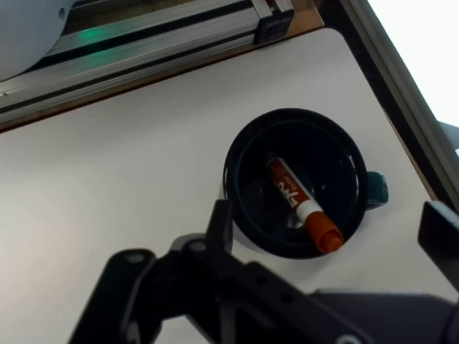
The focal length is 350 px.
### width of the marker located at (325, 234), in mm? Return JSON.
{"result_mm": 18}

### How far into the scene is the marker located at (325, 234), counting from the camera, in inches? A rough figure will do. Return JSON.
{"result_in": 9}

